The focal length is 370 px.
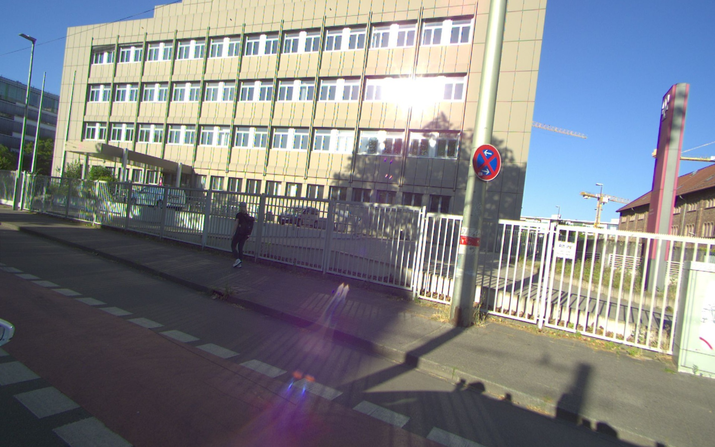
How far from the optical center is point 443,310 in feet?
24.4

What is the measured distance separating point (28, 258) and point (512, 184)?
93.7 ft

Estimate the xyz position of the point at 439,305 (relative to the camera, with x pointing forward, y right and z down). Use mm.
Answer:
(7691, 1676, 1455)

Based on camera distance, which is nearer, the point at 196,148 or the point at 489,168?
the point at 489,168

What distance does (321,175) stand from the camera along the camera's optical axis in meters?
34.6

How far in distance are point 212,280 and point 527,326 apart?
646 cm

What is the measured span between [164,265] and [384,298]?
5.59 m

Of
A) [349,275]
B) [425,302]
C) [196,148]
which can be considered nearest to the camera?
[425,302]

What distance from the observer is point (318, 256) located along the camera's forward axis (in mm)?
10197

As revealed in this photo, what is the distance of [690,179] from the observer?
193 feet

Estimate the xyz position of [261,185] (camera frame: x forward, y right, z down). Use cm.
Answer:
(3691, -980, -466)

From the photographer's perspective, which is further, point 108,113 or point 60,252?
point 108,113

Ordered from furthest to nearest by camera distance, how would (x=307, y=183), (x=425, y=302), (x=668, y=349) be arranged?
(x=307, y=183), (x=425, y=302), (x=668, y=349)

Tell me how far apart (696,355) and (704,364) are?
0.42 ft

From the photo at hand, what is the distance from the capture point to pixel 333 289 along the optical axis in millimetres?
8500

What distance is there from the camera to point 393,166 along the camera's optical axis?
32330 millimetres

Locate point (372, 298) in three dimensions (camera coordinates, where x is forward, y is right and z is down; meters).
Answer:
(7.93, 0.30, 1.35)

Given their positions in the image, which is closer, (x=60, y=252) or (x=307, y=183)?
(x=60, y=252)

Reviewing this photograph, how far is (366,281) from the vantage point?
8.63m

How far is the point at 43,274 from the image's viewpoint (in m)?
7.00

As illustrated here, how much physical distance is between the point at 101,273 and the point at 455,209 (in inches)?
1033

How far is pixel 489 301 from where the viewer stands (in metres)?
7.40

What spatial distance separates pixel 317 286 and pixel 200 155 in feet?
120
